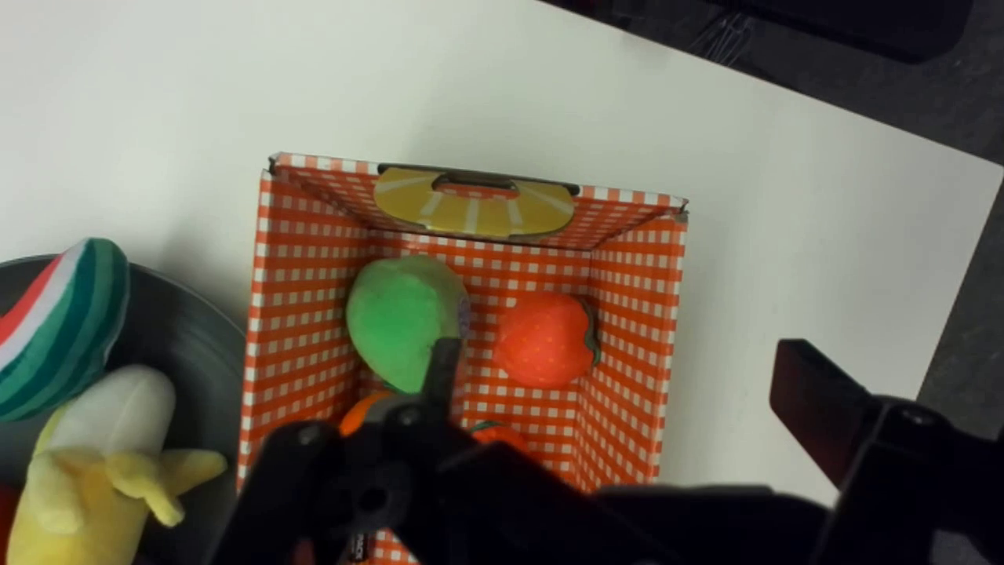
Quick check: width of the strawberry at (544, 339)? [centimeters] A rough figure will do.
5 cm, roughly.
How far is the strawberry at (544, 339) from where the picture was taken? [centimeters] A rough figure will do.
Roughly 29 cm from the viewpoint.
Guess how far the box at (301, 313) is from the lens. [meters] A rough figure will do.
Around 0.27 m.
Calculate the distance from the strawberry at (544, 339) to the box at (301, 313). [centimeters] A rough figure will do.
They're about 12 cm apart.
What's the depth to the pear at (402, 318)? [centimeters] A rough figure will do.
It's 28 cm away.
